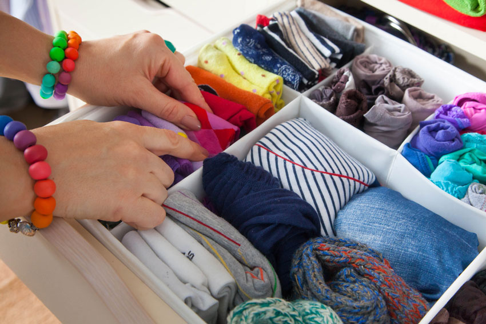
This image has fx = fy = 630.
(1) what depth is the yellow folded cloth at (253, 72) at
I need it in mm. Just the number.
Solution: 710
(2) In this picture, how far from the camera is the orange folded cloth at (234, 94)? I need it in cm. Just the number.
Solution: 68.6
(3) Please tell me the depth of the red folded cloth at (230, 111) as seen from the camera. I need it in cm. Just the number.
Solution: 66.0
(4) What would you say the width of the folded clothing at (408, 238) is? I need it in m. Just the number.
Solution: 0.126
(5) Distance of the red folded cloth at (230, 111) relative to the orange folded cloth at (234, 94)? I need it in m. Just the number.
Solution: 0.034
